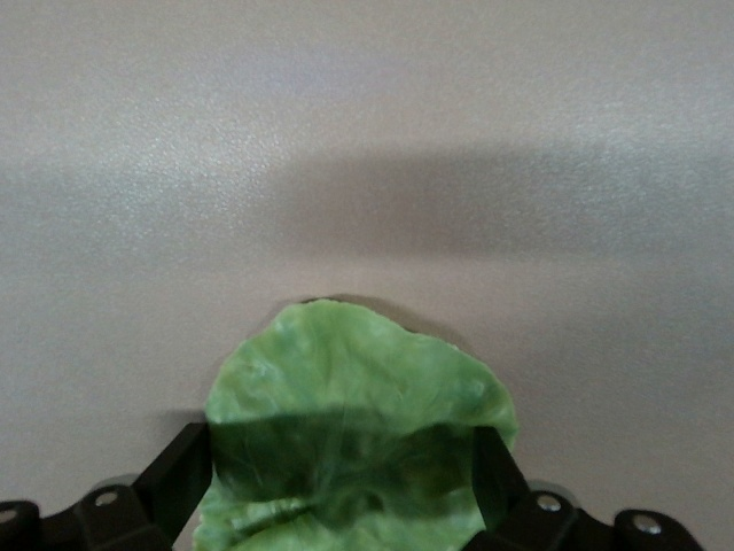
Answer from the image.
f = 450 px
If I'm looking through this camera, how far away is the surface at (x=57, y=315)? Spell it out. six inches
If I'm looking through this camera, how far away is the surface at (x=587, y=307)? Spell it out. five inches
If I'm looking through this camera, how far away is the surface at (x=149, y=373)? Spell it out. six inches
